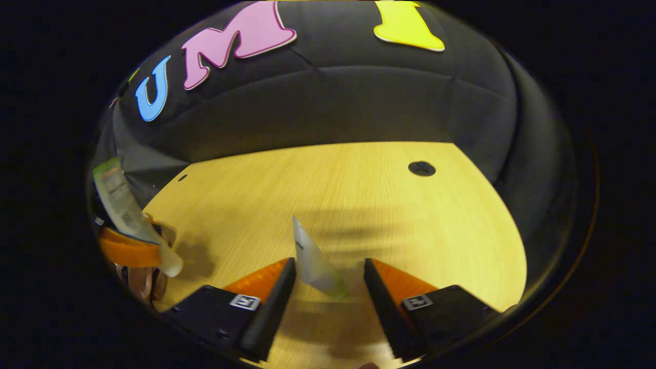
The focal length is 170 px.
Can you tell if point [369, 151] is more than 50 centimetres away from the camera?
nope
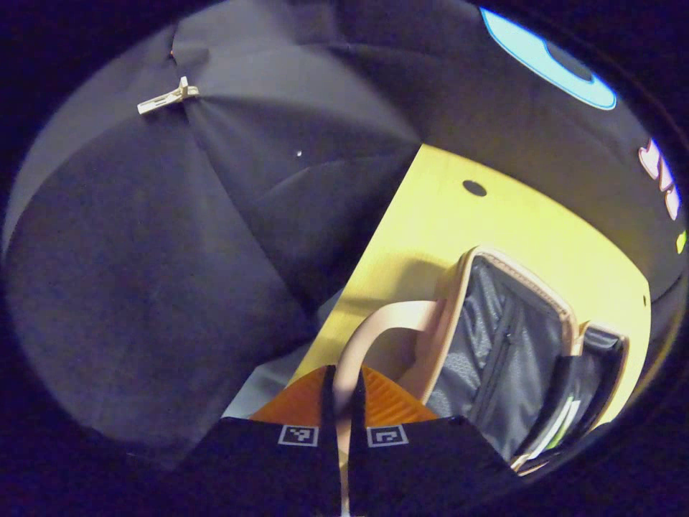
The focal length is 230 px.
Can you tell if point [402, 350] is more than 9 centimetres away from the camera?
yep
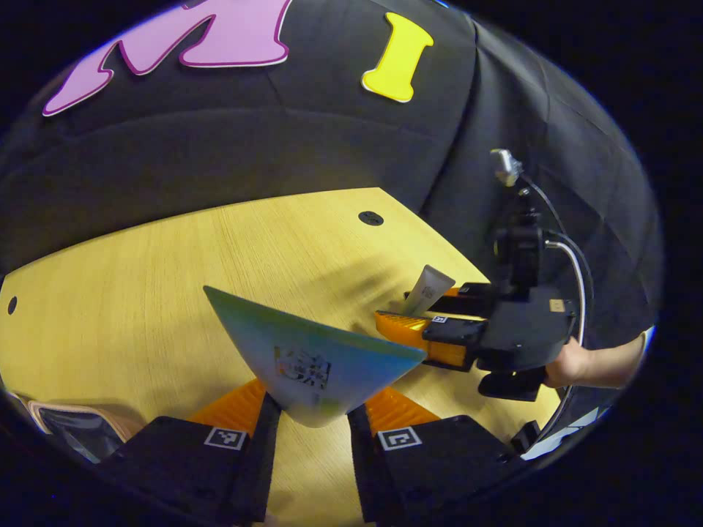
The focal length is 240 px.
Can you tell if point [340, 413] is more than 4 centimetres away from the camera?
yep
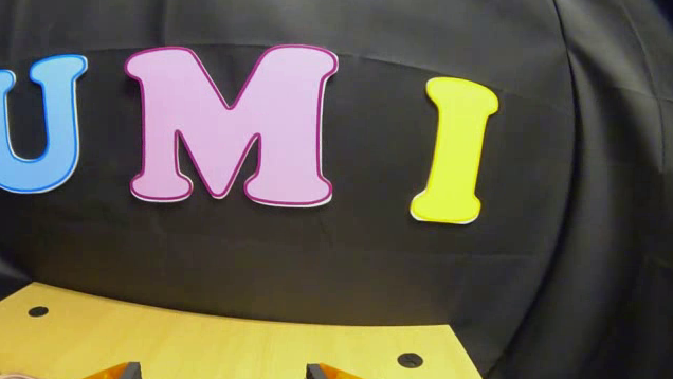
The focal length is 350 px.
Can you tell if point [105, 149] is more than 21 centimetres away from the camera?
yep
